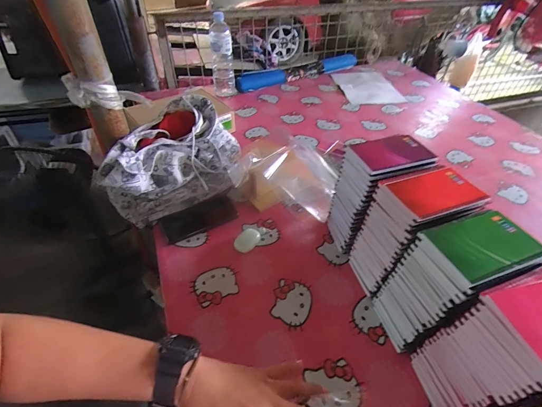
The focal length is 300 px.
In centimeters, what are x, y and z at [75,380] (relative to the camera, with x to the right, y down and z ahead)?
(-19.6, 17.7, 30.0)

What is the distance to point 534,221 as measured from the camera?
69.9cm

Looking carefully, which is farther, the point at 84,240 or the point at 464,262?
the point at 84,240

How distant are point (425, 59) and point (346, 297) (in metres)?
1.419

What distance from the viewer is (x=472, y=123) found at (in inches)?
40.03

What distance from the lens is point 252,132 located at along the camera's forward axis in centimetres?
94.4

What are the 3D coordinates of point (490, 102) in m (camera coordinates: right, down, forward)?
(1.417, -0.653, 1.920)

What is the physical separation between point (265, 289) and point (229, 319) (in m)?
0.083

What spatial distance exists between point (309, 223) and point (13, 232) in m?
1.673

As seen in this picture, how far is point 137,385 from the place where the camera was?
305mm

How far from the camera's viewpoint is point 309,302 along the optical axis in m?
0.539

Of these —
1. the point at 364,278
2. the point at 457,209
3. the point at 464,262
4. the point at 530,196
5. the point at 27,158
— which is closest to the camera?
the point at 464,262

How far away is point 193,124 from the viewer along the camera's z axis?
700 millimetres

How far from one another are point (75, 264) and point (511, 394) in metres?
1.805

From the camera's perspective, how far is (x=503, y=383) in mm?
327

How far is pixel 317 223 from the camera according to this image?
26.25 inches

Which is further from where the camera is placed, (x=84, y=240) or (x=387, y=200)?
(x=84, y=240)

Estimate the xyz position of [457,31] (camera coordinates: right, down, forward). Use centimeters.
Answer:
(92.4, -84.9, 147.2)

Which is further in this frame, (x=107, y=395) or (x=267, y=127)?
(x=267, y=127)

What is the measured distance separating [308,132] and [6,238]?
64.32 inches

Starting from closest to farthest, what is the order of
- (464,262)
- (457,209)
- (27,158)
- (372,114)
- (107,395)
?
(107,395) → (464,262) → (457,209) → (372,114) → (27,158)

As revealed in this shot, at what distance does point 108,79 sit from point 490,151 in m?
1.031

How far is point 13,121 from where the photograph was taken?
1405 mm
